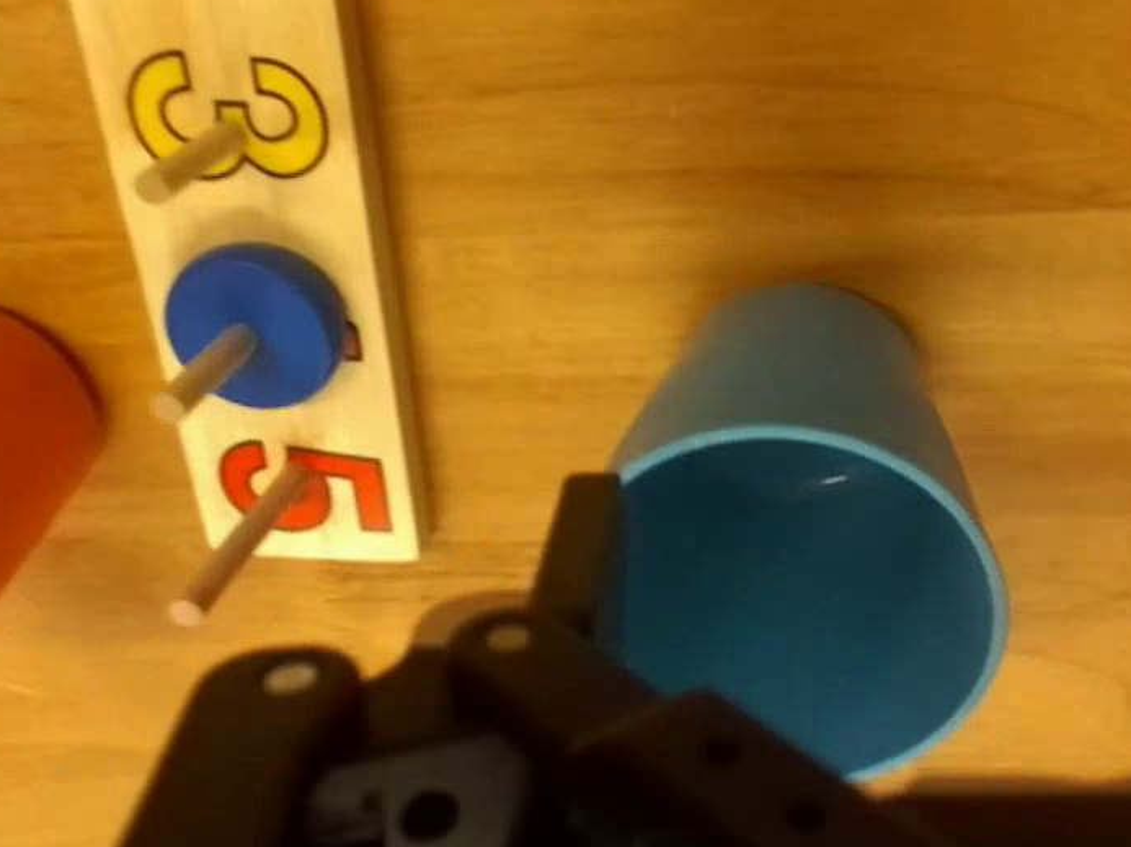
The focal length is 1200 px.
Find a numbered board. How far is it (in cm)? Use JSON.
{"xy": [216, 30], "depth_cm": 24.0}
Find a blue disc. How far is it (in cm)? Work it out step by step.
Position in the image: (252, 286)
Opposite edges: (193, 261), (324, 386)
Span in pixels = √((324 - 193)² + (386 - 261)²) = 181 px
Real span ≈ 3.7 cm
Depth = focal length × real span / span in pixels = 1200 × 3.7 / 181 = 24.5 cm
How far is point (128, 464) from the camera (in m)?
0.309
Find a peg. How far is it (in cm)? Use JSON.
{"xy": [288, 487], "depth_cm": 28.1}
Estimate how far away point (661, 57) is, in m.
0.247
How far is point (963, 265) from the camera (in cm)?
26.2
